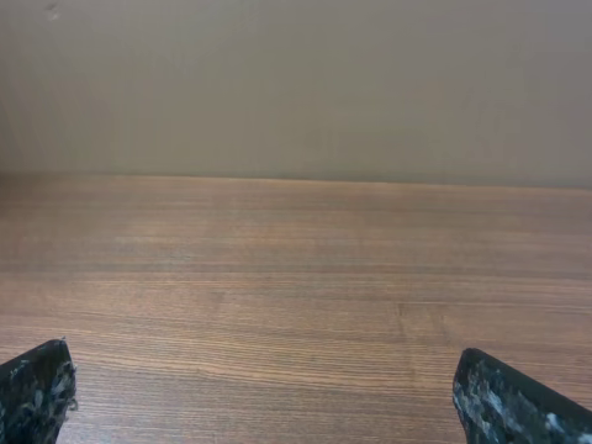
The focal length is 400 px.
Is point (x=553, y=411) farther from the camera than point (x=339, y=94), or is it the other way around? point (x=339, y=94)
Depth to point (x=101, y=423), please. 260 millimeters
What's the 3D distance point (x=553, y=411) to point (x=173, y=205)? 527 millimeters
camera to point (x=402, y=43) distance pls 543 millimeters
